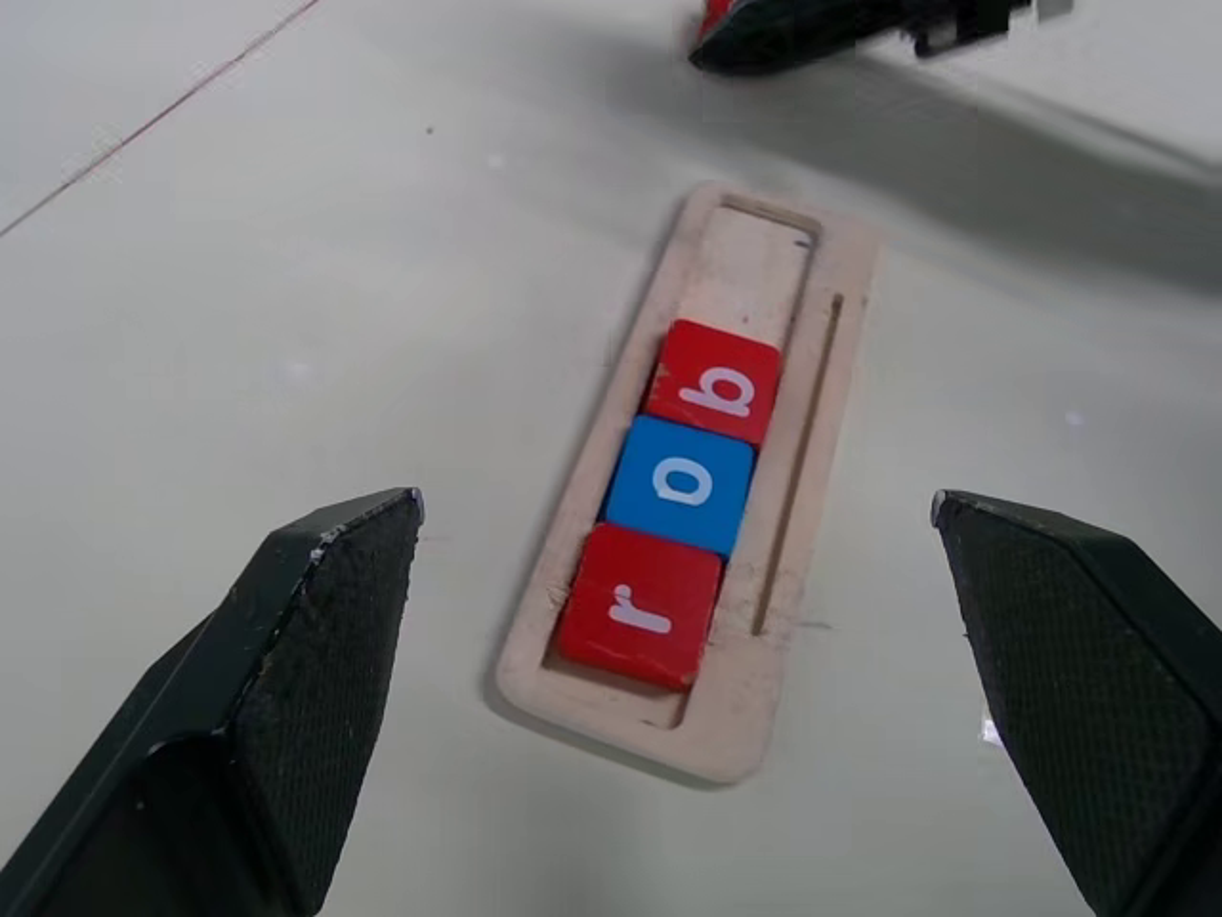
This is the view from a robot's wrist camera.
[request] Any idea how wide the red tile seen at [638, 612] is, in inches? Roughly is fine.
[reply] 1in.
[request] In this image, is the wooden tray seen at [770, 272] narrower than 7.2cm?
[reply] Yes.
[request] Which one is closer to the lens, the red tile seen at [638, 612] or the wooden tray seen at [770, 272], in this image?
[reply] The red tile.
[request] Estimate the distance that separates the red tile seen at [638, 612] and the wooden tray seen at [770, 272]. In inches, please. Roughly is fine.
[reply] 4in.
